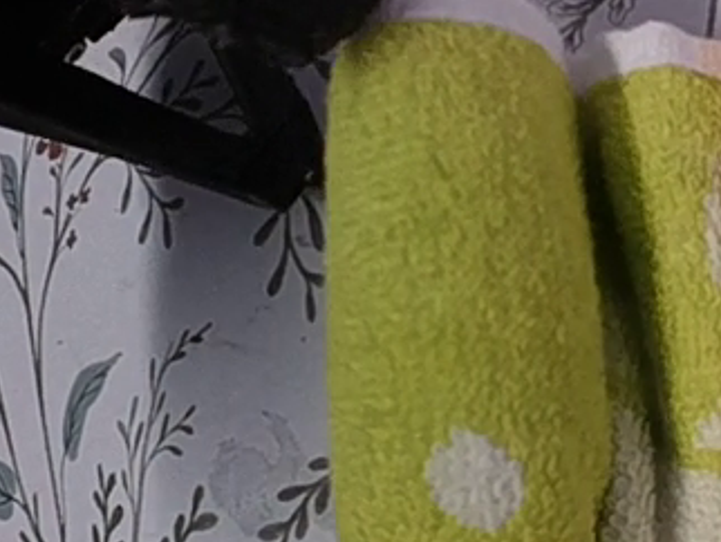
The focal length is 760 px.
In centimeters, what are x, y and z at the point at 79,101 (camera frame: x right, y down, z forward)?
(-5.3, -3.2, 13.5)

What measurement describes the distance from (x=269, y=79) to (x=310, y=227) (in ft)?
0.095

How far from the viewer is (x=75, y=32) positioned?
142mm

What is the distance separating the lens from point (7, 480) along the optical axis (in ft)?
0.585

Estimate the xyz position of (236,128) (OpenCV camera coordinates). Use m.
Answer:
(-0.027, -0.030, 0.160)

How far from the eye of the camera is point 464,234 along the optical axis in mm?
77

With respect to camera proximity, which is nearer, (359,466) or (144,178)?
(359,466)

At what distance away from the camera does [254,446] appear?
0.455 feet

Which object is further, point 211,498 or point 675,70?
point 211,498

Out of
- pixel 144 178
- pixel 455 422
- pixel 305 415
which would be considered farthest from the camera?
pixel 144 178

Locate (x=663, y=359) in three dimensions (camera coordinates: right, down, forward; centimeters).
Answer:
(3.7, 1.1, 8.8)

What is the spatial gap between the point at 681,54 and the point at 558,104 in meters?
0.026

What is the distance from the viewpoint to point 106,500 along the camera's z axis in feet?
0.516

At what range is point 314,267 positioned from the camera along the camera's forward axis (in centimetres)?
14.0

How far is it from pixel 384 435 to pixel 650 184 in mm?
47

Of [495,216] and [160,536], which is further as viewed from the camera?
[160,536]

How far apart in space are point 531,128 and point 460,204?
0.013 metres

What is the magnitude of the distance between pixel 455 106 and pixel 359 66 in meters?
0.014

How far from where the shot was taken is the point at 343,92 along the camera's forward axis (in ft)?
0.291

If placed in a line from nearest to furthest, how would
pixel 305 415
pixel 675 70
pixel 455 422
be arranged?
pixel 455 422 → pixel 675 70 → pixel 305 415

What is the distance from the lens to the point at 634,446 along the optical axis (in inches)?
3.46

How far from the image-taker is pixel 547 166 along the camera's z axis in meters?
0.081
